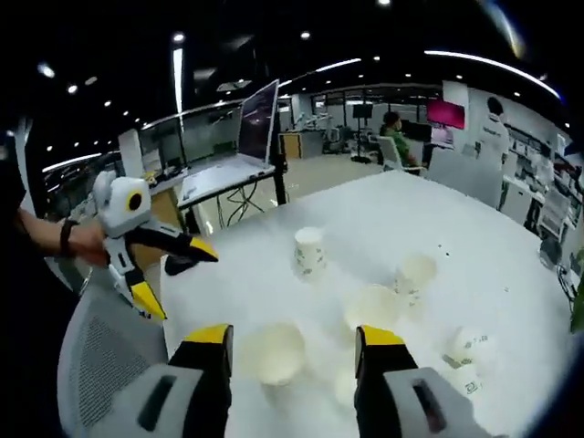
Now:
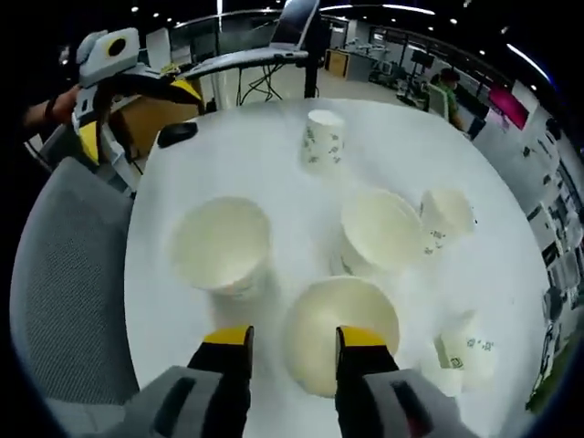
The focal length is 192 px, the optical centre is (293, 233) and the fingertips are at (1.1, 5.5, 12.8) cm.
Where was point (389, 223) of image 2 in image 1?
[376, 304]
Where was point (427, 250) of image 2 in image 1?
[411, 304]
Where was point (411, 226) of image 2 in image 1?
[391, 300]
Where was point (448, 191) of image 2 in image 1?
[412, 256]
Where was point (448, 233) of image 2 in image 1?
[419, 288]
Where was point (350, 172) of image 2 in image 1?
[339, 270]
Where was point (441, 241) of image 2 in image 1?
[418, 293]
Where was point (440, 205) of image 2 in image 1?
[407, 274]
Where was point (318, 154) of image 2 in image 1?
[310, 266]
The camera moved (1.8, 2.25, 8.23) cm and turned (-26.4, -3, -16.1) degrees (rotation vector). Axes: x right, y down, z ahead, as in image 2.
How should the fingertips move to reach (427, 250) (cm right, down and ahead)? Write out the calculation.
Match in image 1: (411, 304)
Lens distortion: too large to triangulate
Depth by eye ~ 19.1 cm
Right of the camera ~ 16.3 cm
Down from the camera ~ 2.1 cm
Offset = (right, down, depth) - fingertips = (16.3, 2.1, 19.1) - (1.1, 5.5, 12.8) = (15.2, -3.4, 6.3) cm
Between the fingers? no
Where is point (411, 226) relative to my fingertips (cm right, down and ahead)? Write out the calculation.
Match in image 1: (391, 300)
Lens distortion: too large to triangulate
Depth by eye ~ 13.5 cm
Right of the camera ~ 9.7 cm
Down from the camera ~ -0.5 cm
Offset = (right, down, depth) - fingertips = (9.7, -0.5, 13.5) - (1.1, 5.5, 12.8) = (8.6, -6.0, 0.7) cm
Between the fingers? no
